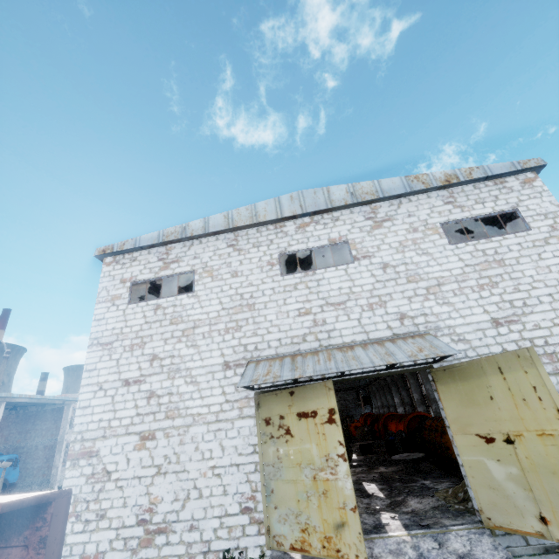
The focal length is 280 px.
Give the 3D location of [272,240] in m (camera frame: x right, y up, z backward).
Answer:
(-0.27, 1.63, -11.72)

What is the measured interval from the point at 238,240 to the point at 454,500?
11944mm

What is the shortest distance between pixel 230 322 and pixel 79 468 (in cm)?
666

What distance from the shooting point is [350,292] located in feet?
33.6

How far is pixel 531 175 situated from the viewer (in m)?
11.1

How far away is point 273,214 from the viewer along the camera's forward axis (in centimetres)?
1193

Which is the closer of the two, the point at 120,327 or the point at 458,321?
the point at 458,321

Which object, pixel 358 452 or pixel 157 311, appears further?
pixel 358 452

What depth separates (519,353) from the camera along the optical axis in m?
6.89

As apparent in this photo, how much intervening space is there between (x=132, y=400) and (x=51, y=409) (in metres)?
30.3

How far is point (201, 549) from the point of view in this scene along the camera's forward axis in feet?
25.3

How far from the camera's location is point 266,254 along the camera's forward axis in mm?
11477

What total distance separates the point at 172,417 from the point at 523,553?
9.75 metres

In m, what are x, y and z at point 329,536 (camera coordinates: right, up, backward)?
(1.20, -6.14, -6.67)

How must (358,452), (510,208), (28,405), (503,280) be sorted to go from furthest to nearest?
(28,405) → (358,452) → (510,208) → (503,280)

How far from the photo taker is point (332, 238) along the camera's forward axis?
11328mm

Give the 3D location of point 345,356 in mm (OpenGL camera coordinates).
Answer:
(2000, -2344, -8477)

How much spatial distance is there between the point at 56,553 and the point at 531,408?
29.1 ft

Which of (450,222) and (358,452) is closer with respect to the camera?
(450,222)

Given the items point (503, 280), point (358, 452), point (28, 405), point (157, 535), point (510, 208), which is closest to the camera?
point (157, 535)

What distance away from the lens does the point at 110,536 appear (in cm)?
816

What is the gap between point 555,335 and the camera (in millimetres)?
8594

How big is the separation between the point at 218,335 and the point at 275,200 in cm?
622
